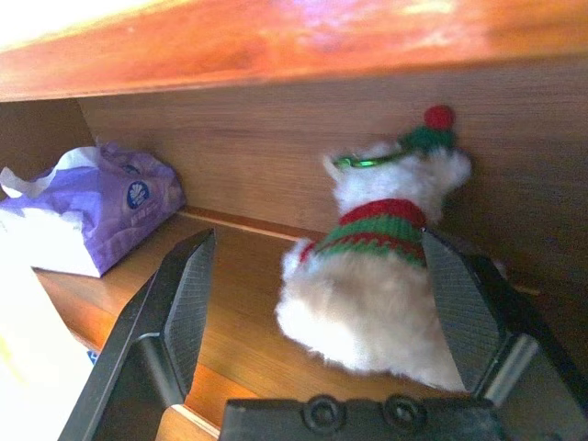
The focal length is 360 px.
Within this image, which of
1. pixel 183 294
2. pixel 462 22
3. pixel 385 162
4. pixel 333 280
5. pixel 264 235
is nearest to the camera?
pixel 462 22

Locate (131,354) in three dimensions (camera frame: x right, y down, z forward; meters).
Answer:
(-0.029, 0.025, 0.068)

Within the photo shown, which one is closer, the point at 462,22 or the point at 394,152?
the point at 462,22

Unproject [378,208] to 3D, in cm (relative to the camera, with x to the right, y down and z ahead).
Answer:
(4.6, -0.7, 18.2)

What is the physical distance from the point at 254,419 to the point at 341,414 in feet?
0.050

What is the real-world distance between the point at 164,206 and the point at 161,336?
14.40 inches

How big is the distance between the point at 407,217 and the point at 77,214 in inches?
11.34

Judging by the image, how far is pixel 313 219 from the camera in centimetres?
33.4

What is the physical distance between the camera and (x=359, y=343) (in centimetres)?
13.0

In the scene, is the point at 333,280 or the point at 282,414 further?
the point at 333,280

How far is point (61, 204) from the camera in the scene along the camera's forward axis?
32.4 cm

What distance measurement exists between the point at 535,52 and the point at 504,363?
58 millimetres

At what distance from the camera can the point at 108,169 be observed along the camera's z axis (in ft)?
1.180

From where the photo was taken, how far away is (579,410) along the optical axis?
6.1cm

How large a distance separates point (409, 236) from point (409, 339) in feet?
0.158

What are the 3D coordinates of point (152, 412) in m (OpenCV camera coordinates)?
(-0.028, 0.039, 0.075)

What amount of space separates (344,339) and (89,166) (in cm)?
32.3

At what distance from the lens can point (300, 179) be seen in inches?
12.52

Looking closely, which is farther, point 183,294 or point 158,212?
point 158,212

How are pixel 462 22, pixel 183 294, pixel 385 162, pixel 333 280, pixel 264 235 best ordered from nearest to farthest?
pixel 462 22 → pixel 183 294 → pixel 333 280 → pixel 385 162 → pixel 264 235

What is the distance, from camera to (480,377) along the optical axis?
7.7 cm

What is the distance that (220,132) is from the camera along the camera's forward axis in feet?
1.137

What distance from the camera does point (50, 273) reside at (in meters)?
0.352
